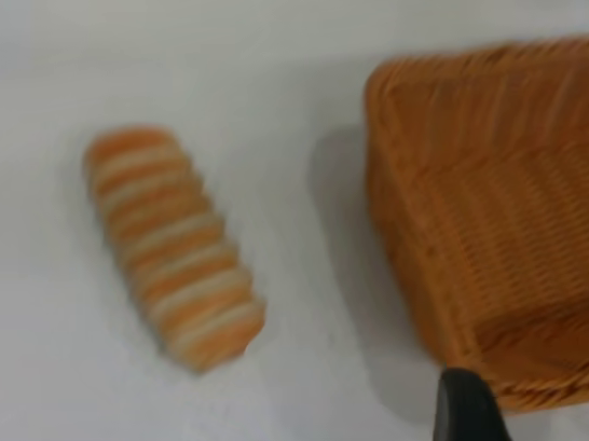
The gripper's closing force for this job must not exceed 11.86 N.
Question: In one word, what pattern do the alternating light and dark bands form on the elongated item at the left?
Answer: Stripes

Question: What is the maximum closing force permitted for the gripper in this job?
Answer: The maximum permitted closing force is 11.86 N.

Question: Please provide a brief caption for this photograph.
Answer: Bread loaf beside a brown basket

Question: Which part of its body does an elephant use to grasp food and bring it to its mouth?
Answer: An elephant uses its trunk to grasp food and bring it to its mouth.

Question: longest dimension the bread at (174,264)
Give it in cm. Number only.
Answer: 14.1

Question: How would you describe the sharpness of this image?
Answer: Soft and somewhat blurry

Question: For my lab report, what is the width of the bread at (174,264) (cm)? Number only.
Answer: 6.1

